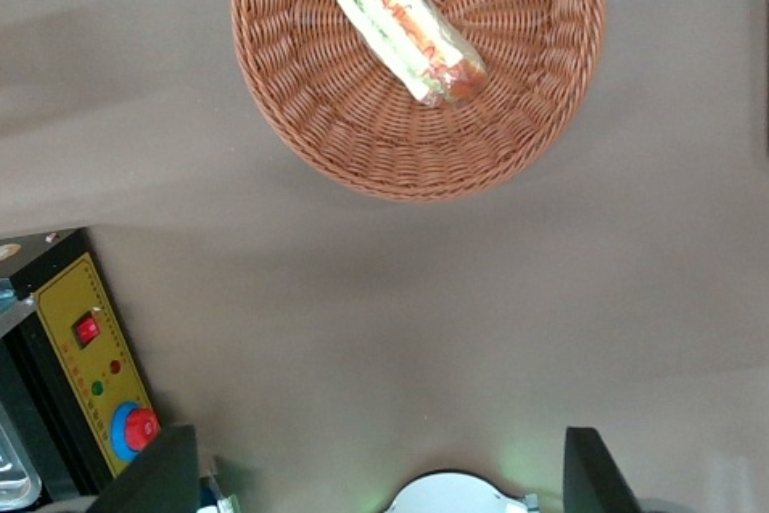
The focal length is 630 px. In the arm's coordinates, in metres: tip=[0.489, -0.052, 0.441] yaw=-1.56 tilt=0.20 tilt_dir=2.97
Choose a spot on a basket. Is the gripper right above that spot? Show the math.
Basket: pixel (301, 116)
Going straight down, the gripper lands at: (432, 127)
Error right in the image ≈ -0.112 m
Error up in the image ≈ 0.015 m
Image right, in the arm's axes = (cos(yaw), sin(yaw)) = (cos(-1.56), sin(-1.56)) = (0.011, -1.000)
Image up, in the arm's axes = (-sin(yaw), cos(yaw)) = (1.000, 0.011)
Move = error right × image right + error up × image up = -0.112 × (0.011, -1.000) + 0.015 × (1.000, 0.011) = (0.014, 0.112) m
Goal = tip + move = (0.489, -0.052) + (0.014, 0.112) = (0.503, 0.060) m
Length of the move = √(0.014² + 0.112²) = 0.113 m
Lined up (within 0.02 m)? 0.113 ≥ 0.02, so no
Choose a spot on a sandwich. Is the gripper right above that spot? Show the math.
Sandwich: pixel (404, 23)
Going straight down, the gripper lands at: (432, 127)
Error right in the image ≈ -0.016 m
Error up in the image ≈ 0.093 m
Image right, in the arm's axes = (cos(yaw), sin(yaw)) = (cos(-1.56), sin(-1.56)) = (0.011, -1.000)
Image up, in the arm's axes = (-sin(yaw), cos(yaw)) = (1.000, 0.011)
Move = error right × image right + error up × image up = -0.016 × (0.011, -1.000) + 0.093 × (1.000, 0.011) = (0.093, 0.017) m
Goal = tip + move = (0.489, -0.052) + (0.093, 0.017) = (0.582, -0.035) m
Length of the move = √(0.093² + 0.017²) = 0.095 m
Lined up (within 0.02 m)? 0.095 ≥ 0.02, so no
